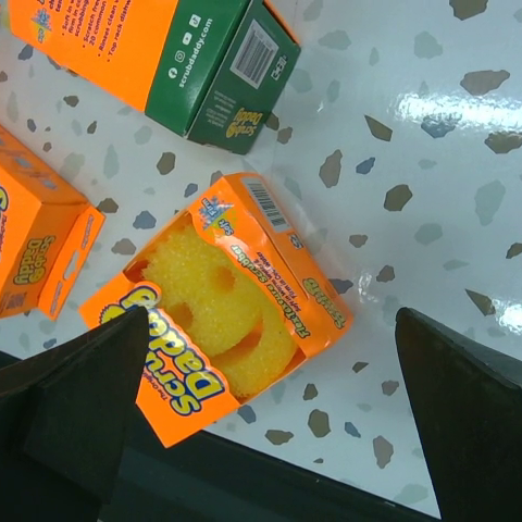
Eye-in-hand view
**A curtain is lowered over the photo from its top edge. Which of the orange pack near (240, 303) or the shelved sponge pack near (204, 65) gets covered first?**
The shelved sponge pack

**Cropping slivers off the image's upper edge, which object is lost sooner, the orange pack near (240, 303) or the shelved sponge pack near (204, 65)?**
The shelved sponge pack

